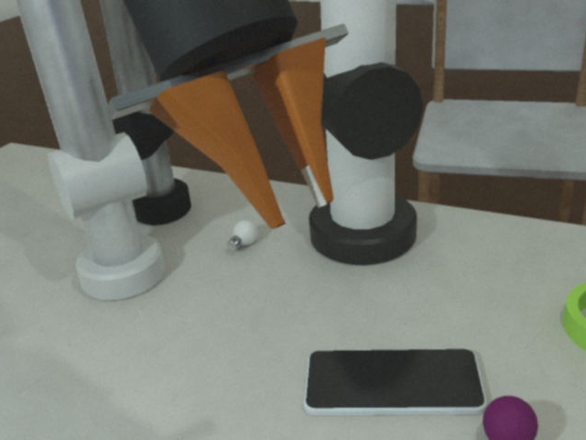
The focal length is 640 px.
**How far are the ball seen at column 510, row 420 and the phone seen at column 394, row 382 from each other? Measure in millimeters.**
~116 mm

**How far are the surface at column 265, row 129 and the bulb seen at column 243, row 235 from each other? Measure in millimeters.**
~2176 mm

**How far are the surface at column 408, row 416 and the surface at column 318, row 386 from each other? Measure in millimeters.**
~85 mm

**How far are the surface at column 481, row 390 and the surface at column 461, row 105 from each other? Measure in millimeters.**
~1320 mm

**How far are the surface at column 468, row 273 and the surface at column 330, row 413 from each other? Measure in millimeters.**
~256 mm

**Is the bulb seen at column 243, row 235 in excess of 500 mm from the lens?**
yes

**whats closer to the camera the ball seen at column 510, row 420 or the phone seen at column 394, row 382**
the ball

